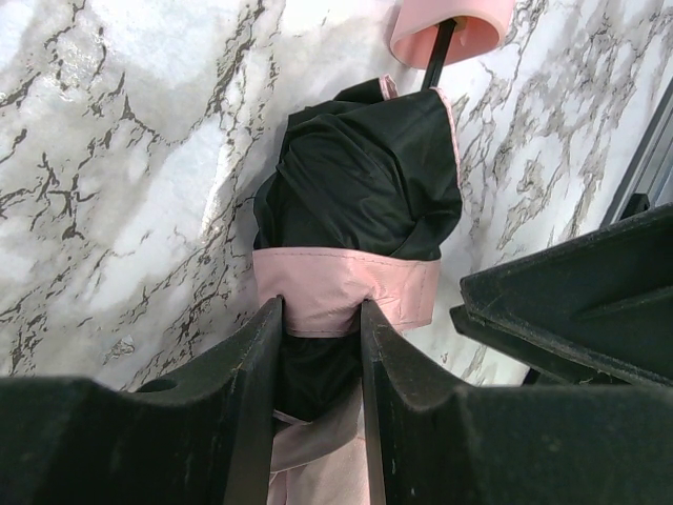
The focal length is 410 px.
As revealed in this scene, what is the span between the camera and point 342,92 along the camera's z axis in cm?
16.1

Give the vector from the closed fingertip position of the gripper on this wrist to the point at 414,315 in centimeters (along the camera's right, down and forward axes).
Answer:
(3.7, 0.4, 1.6)

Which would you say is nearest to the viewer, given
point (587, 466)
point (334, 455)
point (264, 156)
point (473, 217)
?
point (587, 466)

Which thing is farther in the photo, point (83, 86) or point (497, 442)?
point (83, 86)

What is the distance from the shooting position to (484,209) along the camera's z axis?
0.255m

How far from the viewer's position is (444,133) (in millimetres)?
150

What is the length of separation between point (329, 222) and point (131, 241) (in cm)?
6.7

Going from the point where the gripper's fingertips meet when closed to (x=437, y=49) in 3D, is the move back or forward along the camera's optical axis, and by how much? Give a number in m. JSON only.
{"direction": "forward", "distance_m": 0.020}

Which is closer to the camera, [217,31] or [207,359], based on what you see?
[207,359]

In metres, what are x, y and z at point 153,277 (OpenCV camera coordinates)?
(-0.066, 0.007, 0.144)

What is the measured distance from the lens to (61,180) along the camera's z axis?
12.3 centimetres

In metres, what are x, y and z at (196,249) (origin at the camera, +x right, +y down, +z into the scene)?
(-0.053, -0.003, 0.152)

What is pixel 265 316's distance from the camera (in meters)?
0.122

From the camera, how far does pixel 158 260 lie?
0.144 m

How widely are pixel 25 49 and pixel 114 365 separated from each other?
10.0 centimetres

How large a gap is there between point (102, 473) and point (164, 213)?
11.7cm

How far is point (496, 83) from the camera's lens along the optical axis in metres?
0.241

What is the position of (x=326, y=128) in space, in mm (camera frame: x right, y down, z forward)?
(-4, -45, 143)

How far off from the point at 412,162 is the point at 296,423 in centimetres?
9.9

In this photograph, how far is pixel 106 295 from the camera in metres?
0.136

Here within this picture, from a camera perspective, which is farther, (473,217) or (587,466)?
(473,217)

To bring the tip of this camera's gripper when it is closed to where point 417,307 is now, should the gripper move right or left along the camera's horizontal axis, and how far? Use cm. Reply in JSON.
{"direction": "right", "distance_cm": 3.8}

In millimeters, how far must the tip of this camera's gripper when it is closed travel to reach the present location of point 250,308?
36

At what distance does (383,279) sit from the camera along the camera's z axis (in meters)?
0.144

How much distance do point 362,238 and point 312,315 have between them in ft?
0.101

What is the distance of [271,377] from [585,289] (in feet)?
0.335

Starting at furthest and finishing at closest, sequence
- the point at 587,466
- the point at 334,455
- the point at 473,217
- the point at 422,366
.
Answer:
the point at 473,217 → the point at 334,455 → the point at 422,366 → the point at 587,466
